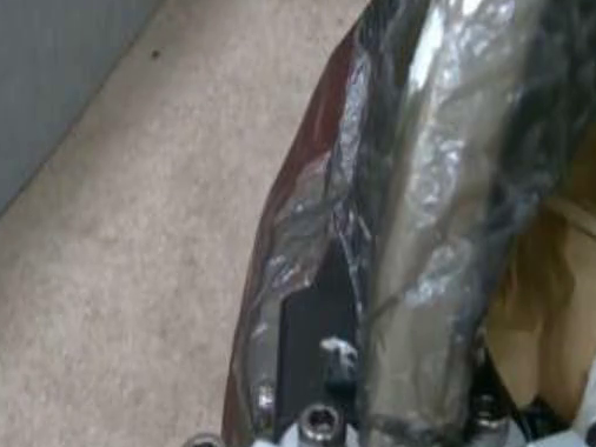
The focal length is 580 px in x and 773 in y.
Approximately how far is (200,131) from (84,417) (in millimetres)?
265

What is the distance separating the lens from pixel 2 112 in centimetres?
50.1

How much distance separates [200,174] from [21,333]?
19.9 cm

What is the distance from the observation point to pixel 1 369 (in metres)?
0.438

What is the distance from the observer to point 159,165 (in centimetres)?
57.3

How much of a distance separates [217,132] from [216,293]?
6.52 inches

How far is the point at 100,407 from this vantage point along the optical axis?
423mm

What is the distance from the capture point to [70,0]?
55.6 cm

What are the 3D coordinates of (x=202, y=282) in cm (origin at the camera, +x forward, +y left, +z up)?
(49.1, 8.3, -3.9)

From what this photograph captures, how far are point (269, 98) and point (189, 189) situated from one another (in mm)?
135

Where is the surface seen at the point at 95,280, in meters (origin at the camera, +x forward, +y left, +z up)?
(0.489, 0.175, -0.037)

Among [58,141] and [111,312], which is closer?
[111,312]

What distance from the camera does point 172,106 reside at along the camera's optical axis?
2.052 feet

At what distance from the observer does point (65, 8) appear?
55.2 centimetres

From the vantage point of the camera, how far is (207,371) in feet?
1.457

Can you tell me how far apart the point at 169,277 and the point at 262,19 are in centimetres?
33.0

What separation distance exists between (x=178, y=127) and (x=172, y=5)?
18.7cm

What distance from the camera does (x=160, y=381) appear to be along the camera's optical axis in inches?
17.22

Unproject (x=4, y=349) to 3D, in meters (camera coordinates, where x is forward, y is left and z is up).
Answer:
(0.448, 0.236, -0.076)
